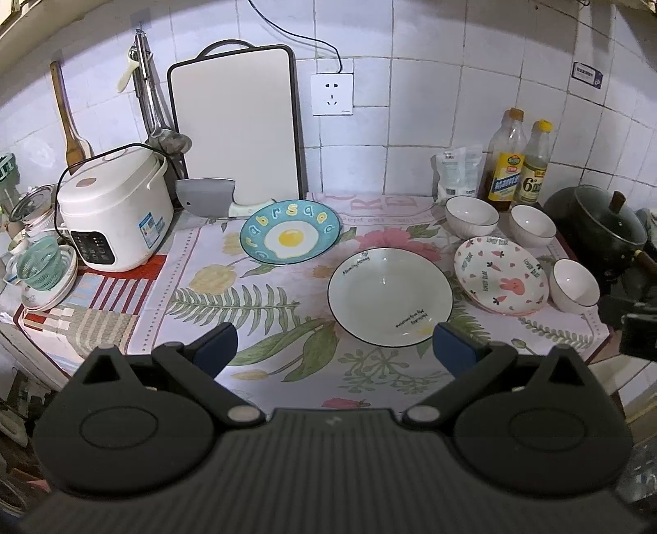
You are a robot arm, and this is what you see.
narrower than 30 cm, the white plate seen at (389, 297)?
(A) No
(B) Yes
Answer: (B) Yes
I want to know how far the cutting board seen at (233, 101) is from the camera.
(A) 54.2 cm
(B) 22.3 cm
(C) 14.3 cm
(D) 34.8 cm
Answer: (A) 54.2 cm
